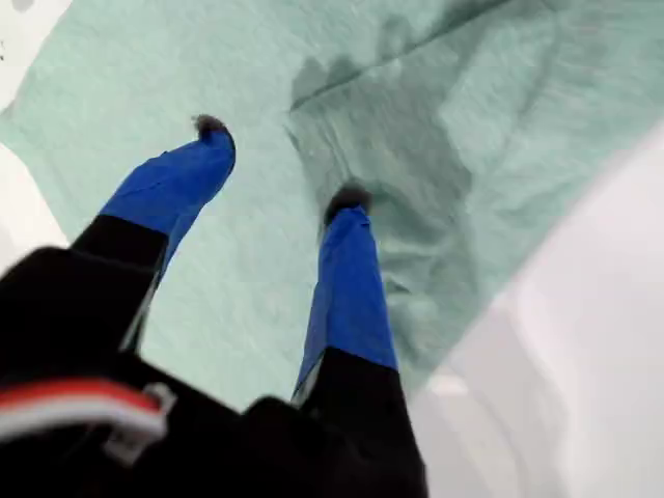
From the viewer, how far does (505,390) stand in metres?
0.264

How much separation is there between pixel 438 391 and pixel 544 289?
0.087 m

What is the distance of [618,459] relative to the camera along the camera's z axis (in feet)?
0.784

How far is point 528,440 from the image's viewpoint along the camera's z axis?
263mm

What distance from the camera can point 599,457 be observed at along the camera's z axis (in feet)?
0.798

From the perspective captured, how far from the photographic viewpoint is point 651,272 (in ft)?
0.675

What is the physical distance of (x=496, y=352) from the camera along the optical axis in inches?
10.00

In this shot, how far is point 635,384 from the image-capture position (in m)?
0.224

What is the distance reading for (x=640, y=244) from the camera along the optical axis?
204 millimetres

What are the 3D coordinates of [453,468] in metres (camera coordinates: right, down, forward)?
(0.072, 0.126, 0.295)

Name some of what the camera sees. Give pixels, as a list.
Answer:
- desk [602,342]

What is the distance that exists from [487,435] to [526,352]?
6.3 centimetres

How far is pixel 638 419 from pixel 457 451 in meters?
0.098

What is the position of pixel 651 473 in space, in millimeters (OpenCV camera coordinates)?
(147, 102, 233)
